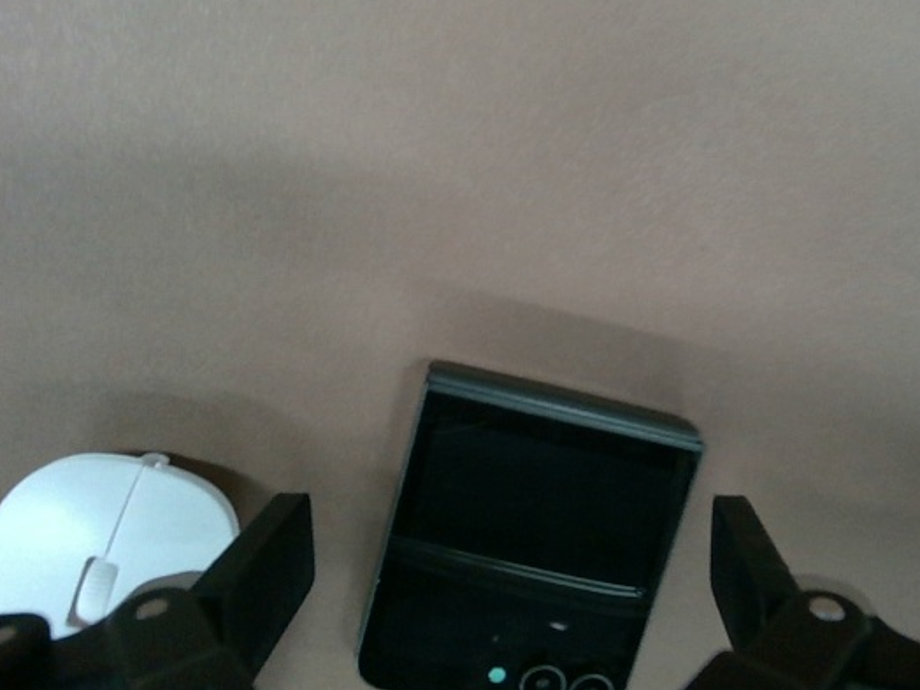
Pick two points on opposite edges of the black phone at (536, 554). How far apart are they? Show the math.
Physical size ≈ 6.8 cm
Edges: (392, 517), (657, 586)
Size in pixels = √((657 - 392)² + (586 - 517)²) = 274 px
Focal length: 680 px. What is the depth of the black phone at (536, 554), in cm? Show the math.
Depth = focal length · physical size / size in pixels = 680 · 6.8 / 274 = 16.9 cm
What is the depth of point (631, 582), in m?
0.169
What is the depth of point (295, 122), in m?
0.161
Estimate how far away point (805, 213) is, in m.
0.178
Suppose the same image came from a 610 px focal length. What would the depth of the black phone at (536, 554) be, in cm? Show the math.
Depth = focal length · physical size / size in pixels = 610 · 6.8 / 274 = 15.1 cm
